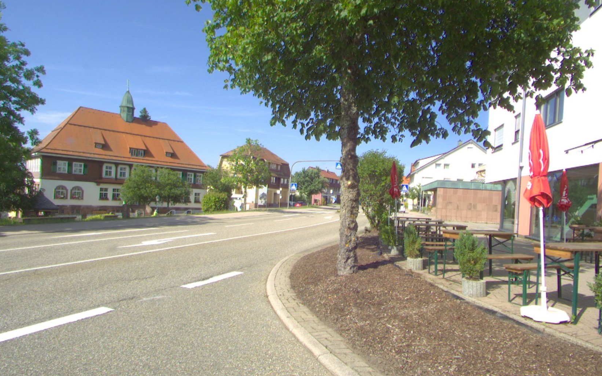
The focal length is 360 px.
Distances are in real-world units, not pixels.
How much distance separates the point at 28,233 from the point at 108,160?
50.2 metres

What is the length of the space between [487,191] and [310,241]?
24.1 metres

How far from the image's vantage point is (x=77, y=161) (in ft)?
180

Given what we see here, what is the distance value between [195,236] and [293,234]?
13.9ft

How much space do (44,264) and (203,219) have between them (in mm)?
14724

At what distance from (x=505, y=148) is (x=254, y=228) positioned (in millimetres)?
13298

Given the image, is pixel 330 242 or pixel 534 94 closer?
pixel 534 94

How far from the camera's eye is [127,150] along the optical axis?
61331mm

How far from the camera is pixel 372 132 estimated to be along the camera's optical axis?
8.38 m

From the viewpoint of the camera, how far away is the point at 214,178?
6460cm

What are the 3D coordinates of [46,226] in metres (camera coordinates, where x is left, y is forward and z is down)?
(10.38, 14.49, 1.53)

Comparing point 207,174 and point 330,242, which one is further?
point 207,174

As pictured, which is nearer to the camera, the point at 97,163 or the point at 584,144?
the point at 584,144

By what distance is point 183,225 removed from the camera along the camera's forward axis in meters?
18.1

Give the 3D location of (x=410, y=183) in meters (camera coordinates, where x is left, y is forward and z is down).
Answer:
(-22.47, 74.64, -0.81)

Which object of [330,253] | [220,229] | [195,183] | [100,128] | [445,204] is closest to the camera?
[330,253]

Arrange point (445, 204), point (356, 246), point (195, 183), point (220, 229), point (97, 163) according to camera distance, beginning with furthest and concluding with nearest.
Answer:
point (195, 183)
point (97, 163)
point (445, 204)
point (220, 229)
point (356, 246)

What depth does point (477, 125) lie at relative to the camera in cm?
778

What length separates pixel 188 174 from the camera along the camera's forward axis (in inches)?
2686

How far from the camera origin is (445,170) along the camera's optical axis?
65429mm

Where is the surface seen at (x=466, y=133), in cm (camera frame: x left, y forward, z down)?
(-359, 794, -113)

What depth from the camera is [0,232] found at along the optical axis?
41.0 feet

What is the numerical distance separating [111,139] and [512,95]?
65.5 meters
